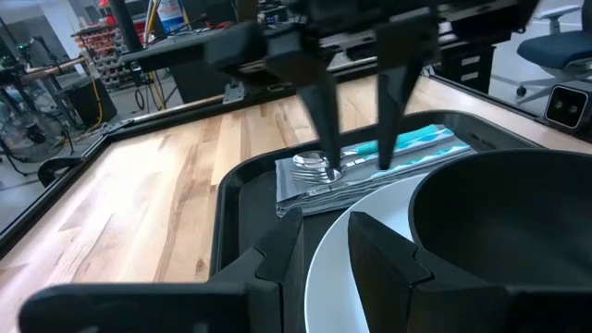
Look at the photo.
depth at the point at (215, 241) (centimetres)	29
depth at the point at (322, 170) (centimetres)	38
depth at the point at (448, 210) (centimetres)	21
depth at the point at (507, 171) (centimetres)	21
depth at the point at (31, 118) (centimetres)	282
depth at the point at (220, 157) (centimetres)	50
